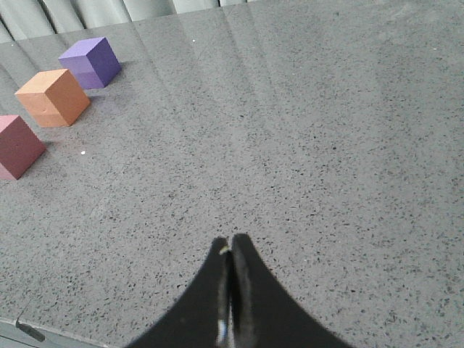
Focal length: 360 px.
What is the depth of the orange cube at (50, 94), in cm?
51.9
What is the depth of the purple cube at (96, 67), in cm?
58.3
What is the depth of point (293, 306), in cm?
7.4
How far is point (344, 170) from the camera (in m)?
0.324
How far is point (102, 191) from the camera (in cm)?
39.9
